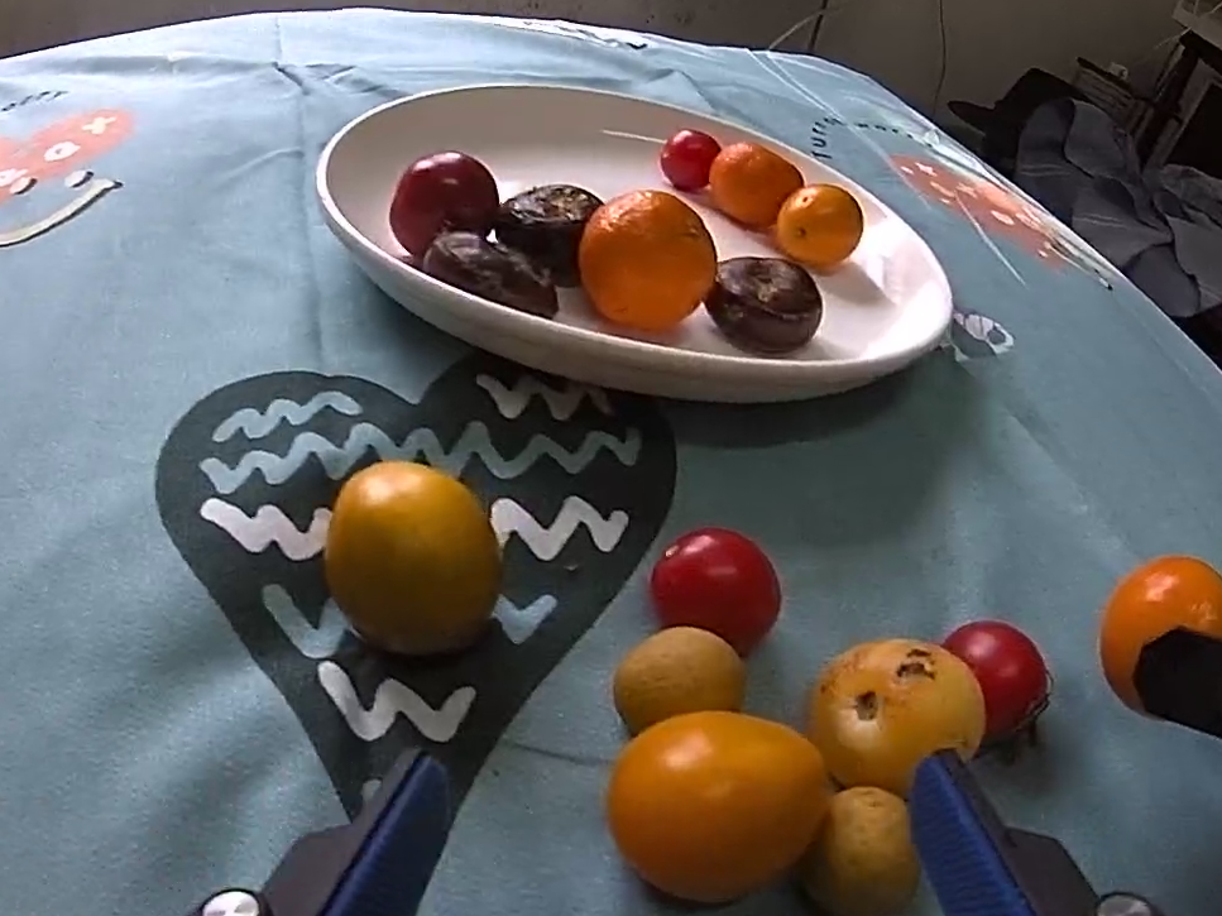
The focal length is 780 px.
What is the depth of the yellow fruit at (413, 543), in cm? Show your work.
Real size ≈ 3.9 cm
Edges: (413, 464), (413, 655)
Size in the image = 655 − 464 = 191 px
Depth = focal length × real size / size in the image = 780 × 3.9 / 191 = 15.9 cm
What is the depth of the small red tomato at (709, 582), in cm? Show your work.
Real size ≈ 3.0 cm
Edges: (656, 563), (779, 607)
Size in the image = √((779 − 656)² + (607 − 563)²) = 131 px
Depth = focal length × real size / size in the image = 780 × 3.0 / 131 = 17.9 cm
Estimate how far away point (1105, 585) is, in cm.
22.3
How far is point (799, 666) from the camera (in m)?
0.19
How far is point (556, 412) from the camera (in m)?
0.22
